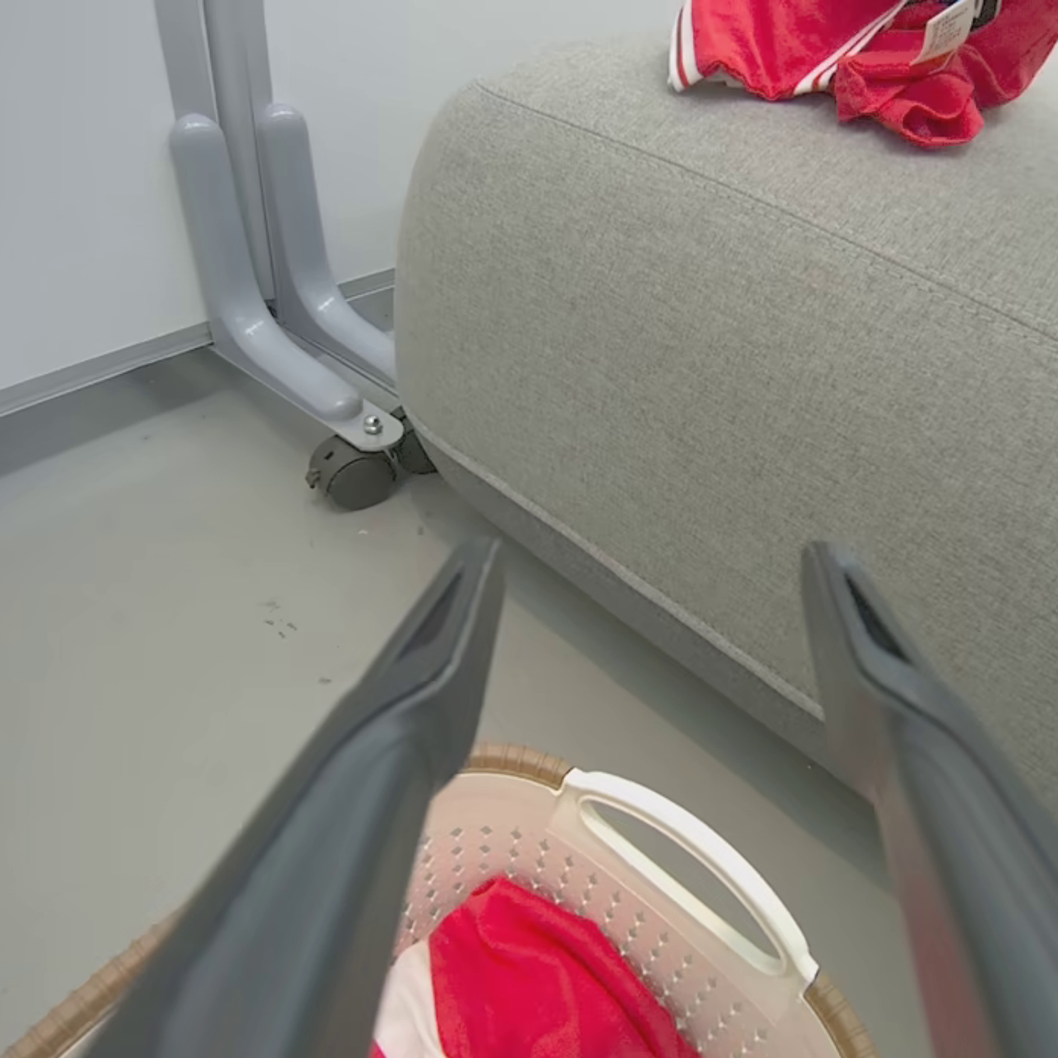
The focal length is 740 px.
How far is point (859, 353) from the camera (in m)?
0.299
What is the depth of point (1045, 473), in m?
0.274
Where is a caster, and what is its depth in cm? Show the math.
Location: (350, 473)
Edges: (310, 463), (392, 490)
Apparent size = sqrt((392 - 310)^2 + (490 - 463)^2) = 86 px
Real size ≈ 6.4 cm
Distance = focal length * real size / apparent size = 740 * 6.4 / 86 = 55.1 cm
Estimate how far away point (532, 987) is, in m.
0.301
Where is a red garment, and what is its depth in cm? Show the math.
Location: (924, 96)
Edges: (836, 78), (1036, 71)
Apparent size = sqrt((1036 - 836)^2 + (78 - 71)^2) = 200 px
Real size ≈ 8.9 cm
Distance = focal length * real size / apparent size = 740 * 8.9 / 200 = 32.9 cm
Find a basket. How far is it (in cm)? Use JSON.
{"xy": [519, 830], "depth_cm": 31.5}
